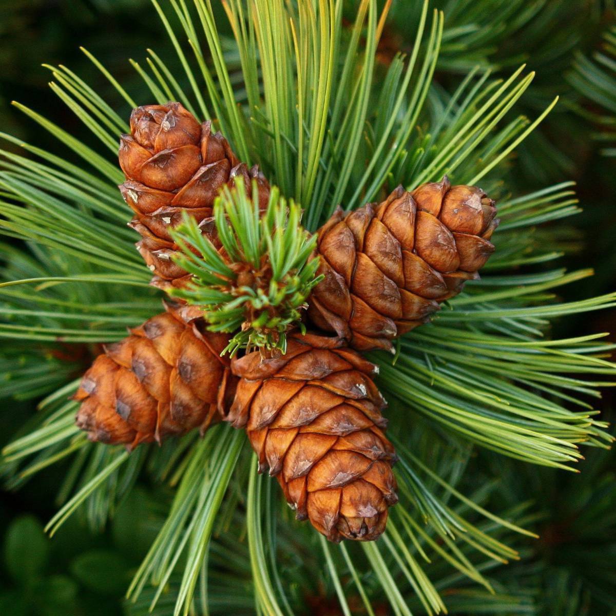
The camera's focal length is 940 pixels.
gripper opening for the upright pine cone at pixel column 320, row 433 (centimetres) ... 4
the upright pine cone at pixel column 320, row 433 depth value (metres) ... 0.24
